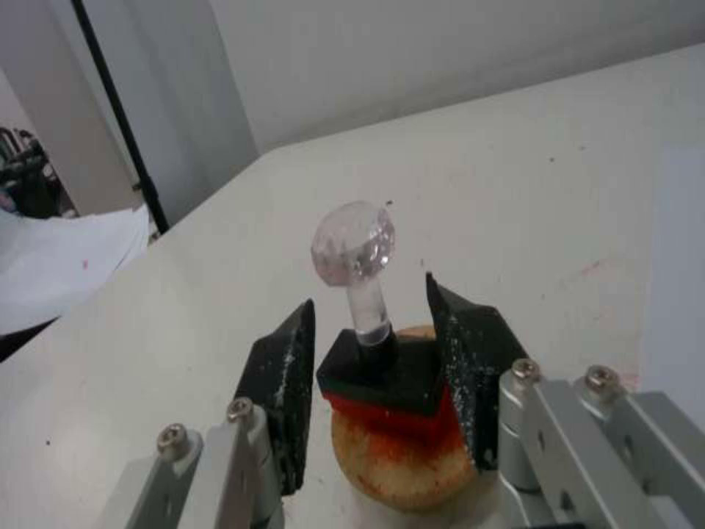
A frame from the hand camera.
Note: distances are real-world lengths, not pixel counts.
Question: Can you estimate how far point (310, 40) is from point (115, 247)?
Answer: 40.1 centimetres

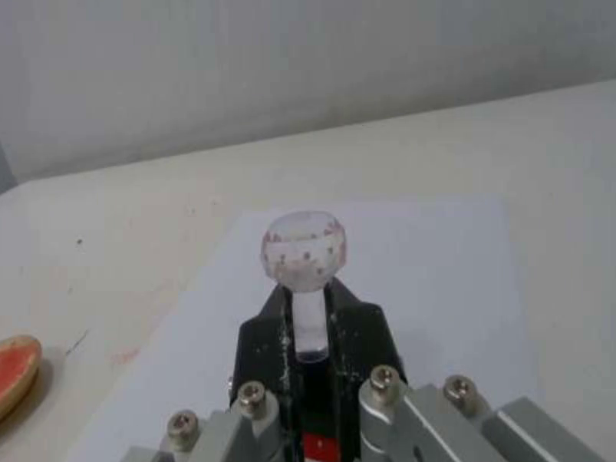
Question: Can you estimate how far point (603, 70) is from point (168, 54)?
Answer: 48.3 centimetres

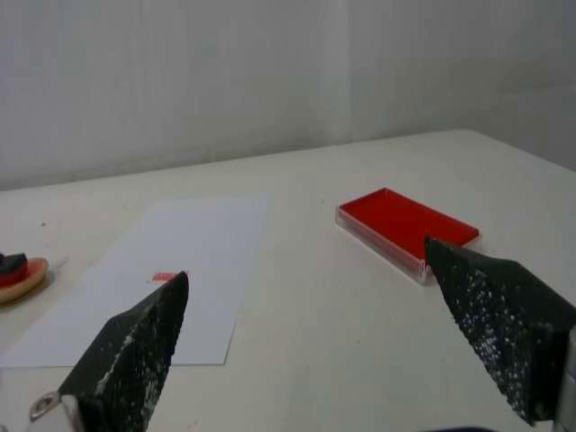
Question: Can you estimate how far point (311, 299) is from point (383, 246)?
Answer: 9.4 centimetres

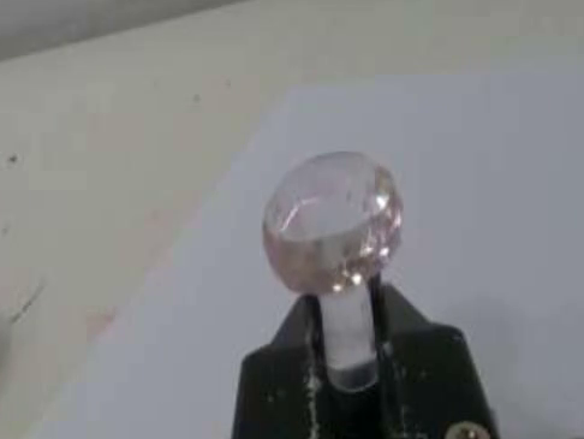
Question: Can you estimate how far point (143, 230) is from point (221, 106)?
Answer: 9.2 centimetres

